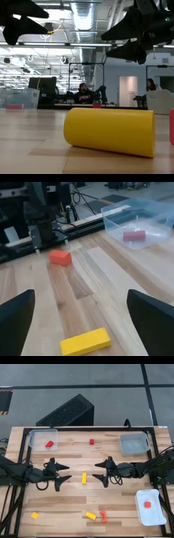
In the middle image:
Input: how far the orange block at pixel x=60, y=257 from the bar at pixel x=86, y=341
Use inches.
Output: roughly 10.0 inches
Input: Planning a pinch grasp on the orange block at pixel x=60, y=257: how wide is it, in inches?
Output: roughly 1.6 inches
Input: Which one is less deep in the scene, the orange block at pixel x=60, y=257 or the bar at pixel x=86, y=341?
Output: the bar
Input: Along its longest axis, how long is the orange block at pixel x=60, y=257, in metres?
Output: roughly 0.069 metres
